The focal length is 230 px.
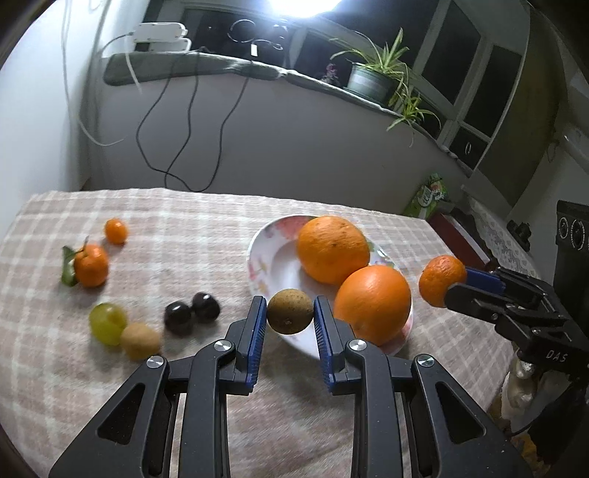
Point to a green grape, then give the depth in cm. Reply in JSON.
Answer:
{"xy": [108, 322], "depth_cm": 11.5}

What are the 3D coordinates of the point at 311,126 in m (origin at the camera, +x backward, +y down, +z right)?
(-0.545, -0.315, 0.055)

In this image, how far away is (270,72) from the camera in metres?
0.41

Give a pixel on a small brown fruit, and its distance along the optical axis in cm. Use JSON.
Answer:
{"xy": [290, 311], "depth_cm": 11.4}

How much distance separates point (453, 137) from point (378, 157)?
1.69 meters

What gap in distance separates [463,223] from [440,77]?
1303mm

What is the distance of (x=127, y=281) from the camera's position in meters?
0.17

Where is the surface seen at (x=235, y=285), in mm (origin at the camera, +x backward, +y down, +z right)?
(-206, 38, -52)

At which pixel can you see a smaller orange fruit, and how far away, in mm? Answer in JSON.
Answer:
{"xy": [116, 231], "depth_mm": 179}

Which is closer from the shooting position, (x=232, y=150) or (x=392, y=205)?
(x=232, y=150)

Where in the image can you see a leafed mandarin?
(91, 265)

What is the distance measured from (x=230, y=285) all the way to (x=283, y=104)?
18.57 inches

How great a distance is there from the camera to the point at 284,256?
0.761ft

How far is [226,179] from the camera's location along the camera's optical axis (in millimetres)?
588

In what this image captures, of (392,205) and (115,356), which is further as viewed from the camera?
(392,205)

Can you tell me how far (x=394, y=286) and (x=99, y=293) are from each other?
248 mm

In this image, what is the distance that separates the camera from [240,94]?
1.392 feet

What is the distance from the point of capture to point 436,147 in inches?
28.12

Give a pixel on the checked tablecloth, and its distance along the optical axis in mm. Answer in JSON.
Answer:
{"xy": [191, 228], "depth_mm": 239}

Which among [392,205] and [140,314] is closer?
[140,314]

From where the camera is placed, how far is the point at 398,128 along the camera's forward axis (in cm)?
61.4

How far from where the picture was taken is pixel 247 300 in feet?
0.65
